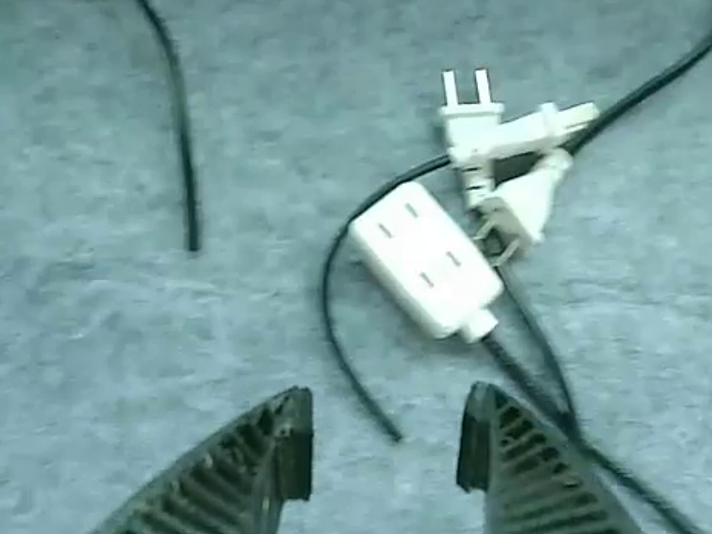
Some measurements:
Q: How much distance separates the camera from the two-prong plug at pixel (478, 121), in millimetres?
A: approximately 251mm
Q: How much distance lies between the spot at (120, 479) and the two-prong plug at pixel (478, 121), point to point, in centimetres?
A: approximately 17.7cm
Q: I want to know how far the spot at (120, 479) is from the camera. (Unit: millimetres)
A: approximately 234mm
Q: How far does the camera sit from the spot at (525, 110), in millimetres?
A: approximately 265mm
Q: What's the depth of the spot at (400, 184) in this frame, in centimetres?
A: approximately 25.2cm
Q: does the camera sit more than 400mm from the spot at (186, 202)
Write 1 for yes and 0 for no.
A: 0
